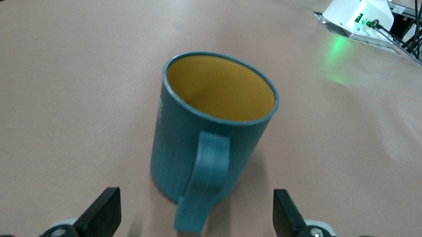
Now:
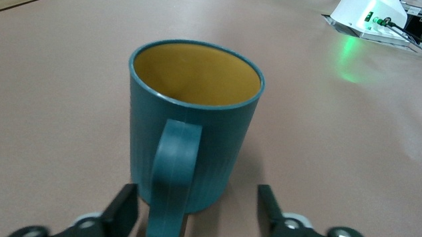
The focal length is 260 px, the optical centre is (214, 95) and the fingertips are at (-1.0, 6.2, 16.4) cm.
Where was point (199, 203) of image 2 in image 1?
[216, 199]
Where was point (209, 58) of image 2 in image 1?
[226, 69]
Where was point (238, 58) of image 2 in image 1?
[253, 71]
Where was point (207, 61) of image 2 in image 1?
[224, 72]
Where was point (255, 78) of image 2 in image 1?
[269, 92]
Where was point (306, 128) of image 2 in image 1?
[300, 128]
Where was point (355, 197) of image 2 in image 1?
[344, 193]
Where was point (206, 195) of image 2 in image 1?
[221, 192]
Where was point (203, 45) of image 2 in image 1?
[221, 57]
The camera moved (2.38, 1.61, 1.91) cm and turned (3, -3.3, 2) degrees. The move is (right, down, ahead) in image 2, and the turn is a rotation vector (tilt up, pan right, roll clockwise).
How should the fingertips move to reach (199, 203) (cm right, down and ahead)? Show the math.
Same point in image 1: (216, 199)
Lens distortion: small
Corrected for the turn = (216, 199) rotated by (-3, 3.3, -2) degrees = (235, 215)
Shift in x = 235 − 199 = 36 px
Pixels from centre = 235 − 214 = 21 px
Depth = (focal length × move right − pixels from centre × move ahead) / shift = (260 × 2.38 − 21 × 1.91) / 36 = (618.8 − 40.11) / 36 = 578.69 / 36 = 16.1 cm
Right of the camera = (x − centre x) × depth / focal length = (199 − 214) × 16.1 / 260 = -0.9 cm
Down from the camera = (y − centre y) × depth / focal length = (203 − 95) × 16.1 / 260 = 6.7 cm
Offset = (right, down, depth) − fingertips = (-0.9, 6.7, 16.1) − (-1.0, 6.2, 16.4) = (0.1, 0.5, -0.3) cm
Would closing now pinch that exact spot? yes
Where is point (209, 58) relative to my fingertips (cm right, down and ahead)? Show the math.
Same point in image 1: (226, 69)
Lens distortion: small
Corrected for the turn = (226, 69) rotated by (-3, 3.3, -2) degrees = (240, 82)
Shift in x = 240 − 209 = 31 px
Pixels from centre = 240 − 214 = 26 px
Depth = (focal length × move right − pixels from centre × move ahead) / shift = (260 × 2.38 − 26 × 1.91) / 31 = (618.8 − 49.66) / 31 = 569.14 / 31 = 18.4 cm
Right of the camera = (x − centre x) × depth / focal length = (209 − 214) × 18.4 / 260 = -0.4 cm
Down from the camera = (y − centre y) × depth / focal length = (58 − 95) × 18.4 / 260 = -2.6 cm
Offset = (right, down, depth) − fingertips = (-0.4, -2.6, 18.4) − (-1.0, 6.2, 16.4) = (0.6, -8.8, 2.0) cm
Would closing now pinch that exact spot? no
